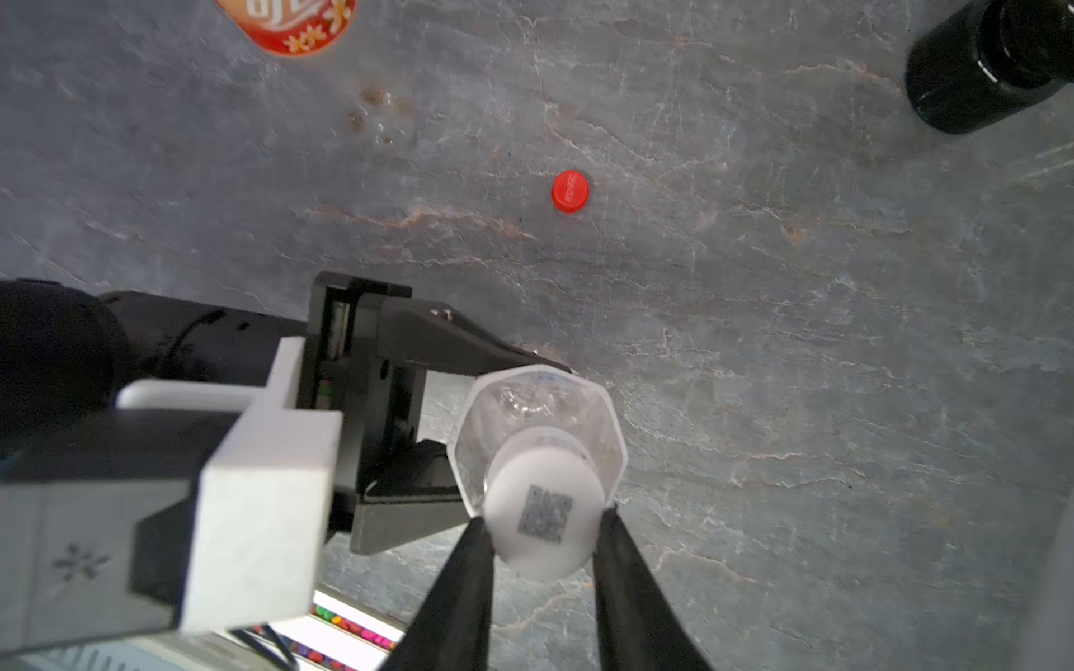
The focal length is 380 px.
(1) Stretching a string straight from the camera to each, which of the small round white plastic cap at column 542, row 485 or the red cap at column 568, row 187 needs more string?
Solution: The red cap.
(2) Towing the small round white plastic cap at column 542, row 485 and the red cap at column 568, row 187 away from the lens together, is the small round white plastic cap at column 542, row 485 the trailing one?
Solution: Yes.
